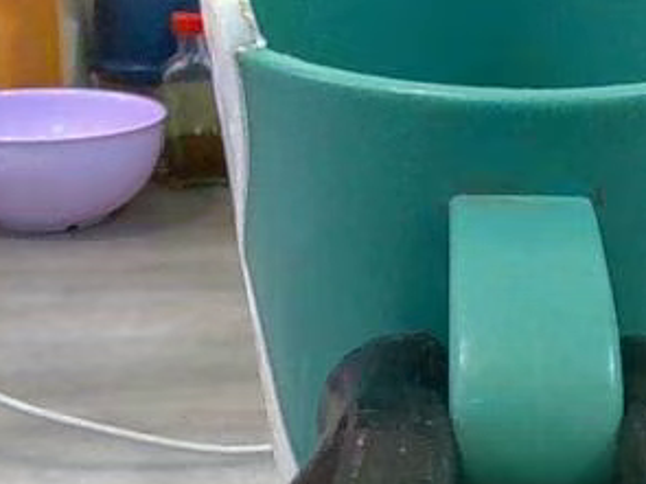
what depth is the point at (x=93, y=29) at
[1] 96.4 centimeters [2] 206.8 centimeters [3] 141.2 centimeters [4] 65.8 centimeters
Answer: 4
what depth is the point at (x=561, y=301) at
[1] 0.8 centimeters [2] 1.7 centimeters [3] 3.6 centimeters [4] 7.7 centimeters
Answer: 4
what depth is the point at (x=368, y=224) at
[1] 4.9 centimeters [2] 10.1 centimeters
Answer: 2
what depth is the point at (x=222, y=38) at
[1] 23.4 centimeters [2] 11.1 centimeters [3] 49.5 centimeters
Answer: 2
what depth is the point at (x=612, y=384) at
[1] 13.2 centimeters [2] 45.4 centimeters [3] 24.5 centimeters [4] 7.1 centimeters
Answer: 4
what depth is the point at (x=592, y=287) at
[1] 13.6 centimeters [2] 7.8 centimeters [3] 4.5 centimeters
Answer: 2
